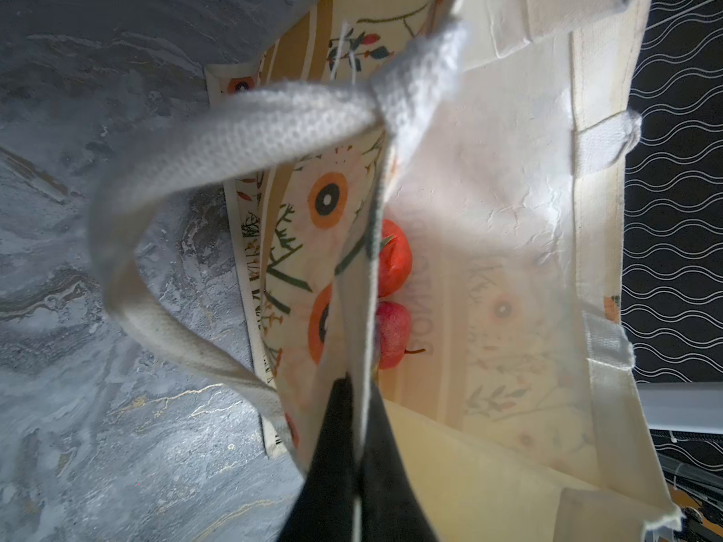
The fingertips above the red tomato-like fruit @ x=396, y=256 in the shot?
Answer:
no
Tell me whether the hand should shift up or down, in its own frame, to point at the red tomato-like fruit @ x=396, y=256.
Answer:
down
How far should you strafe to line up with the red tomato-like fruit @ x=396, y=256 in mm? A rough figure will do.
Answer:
right: 34 mm
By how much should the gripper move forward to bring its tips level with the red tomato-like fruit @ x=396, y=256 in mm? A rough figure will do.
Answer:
about 194 mm
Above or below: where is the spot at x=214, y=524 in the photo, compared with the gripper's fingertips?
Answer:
below
